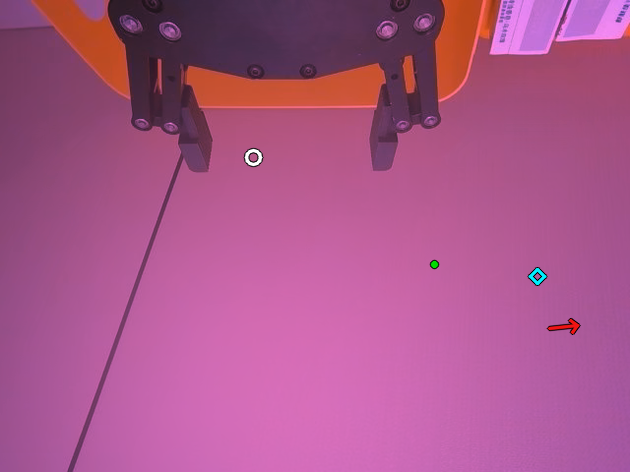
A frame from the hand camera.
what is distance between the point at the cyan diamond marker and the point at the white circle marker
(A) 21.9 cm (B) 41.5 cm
A
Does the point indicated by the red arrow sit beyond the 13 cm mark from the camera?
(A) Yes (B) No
A
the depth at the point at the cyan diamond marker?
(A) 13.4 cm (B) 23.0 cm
B
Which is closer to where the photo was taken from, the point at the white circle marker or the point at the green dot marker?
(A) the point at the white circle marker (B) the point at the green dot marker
B
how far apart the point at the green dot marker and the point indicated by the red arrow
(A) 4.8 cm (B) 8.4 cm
B
